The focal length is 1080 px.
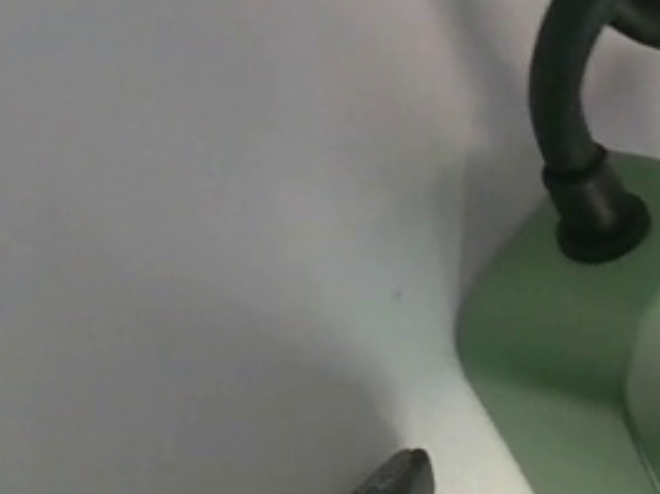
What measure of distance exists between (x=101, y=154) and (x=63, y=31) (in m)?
0.012

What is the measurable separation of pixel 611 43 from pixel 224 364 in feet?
0.268

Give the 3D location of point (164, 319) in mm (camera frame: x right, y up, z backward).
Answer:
(-17, -8, -124)

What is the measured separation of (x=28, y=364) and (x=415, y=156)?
0.181ft

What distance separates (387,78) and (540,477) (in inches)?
2.63

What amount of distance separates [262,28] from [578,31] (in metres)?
0.036

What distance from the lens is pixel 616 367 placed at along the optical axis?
0.135 m

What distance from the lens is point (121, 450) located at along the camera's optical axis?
0.123 metres

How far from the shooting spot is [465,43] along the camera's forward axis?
0.483ft

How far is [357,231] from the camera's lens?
0.140 m

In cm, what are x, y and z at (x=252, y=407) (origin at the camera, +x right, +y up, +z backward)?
(-0.9, -1.9, -13.3)

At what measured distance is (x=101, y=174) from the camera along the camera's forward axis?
117 mm

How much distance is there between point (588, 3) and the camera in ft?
0.402

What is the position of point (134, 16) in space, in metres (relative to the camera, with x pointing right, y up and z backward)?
(-0.018, 0.023, -0.117)

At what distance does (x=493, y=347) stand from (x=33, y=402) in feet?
0.203

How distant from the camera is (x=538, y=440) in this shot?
0.155m

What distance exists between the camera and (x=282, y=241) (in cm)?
13.2

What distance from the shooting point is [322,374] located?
13.9 cm
